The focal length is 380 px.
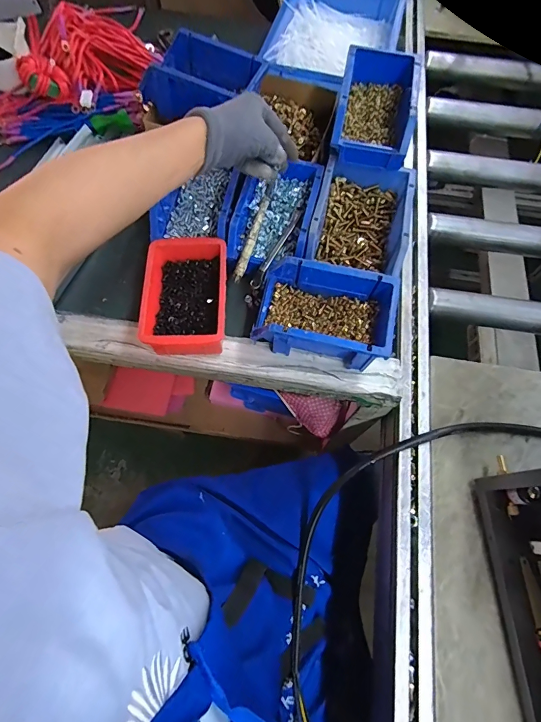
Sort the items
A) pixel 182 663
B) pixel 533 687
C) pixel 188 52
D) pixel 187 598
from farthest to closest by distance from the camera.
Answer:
pixel 188 52, pixel 533 687, pixel 187 598, pixel 182 663

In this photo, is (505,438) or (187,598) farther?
(505,438)

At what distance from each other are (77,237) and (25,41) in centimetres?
51.1

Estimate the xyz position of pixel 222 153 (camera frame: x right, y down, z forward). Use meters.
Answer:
(-0.051, -0.218, 0.394)

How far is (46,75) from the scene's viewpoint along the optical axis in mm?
556

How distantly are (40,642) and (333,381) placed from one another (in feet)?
1.254

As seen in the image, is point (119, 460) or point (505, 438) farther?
point (119, 460)

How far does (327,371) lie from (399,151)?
0.978 feet

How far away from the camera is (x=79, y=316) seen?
1.625 feet

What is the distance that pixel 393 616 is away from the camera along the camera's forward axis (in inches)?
16.06

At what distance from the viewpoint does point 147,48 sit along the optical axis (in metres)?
0.670

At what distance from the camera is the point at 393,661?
0.392 metres

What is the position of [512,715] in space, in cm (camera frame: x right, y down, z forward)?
(23.9, 34.9, 37.0)

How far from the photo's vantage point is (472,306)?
56.9 cm

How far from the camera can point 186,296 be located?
0.500 meters

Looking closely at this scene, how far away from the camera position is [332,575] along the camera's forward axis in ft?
1.789

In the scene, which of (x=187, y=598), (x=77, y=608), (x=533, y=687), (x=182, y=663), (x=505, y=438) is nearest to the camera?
(x=77, y=608)

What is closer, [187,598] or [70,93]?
[187,598]

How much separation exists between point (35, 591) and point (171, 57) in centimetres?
69.4

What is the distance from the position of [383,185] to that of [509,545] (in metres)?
0.478

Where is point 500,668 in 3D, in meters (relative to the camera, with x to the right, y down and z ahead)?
(0.236, 0.315, 0.386)

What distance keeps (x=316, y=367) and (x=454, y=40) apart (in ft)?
2.708

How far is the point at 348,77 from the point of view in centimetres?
48.4
